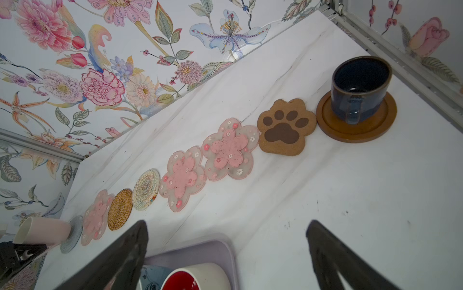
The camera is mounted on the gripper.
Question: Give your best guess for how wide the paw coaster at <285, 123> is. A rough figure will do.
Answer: 11 centimetres

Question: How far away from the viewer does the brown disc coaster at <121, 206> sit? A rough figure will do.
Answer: 49 centimetres

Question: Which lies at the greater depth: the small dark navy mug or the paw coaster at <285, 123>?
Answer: the paw coaster

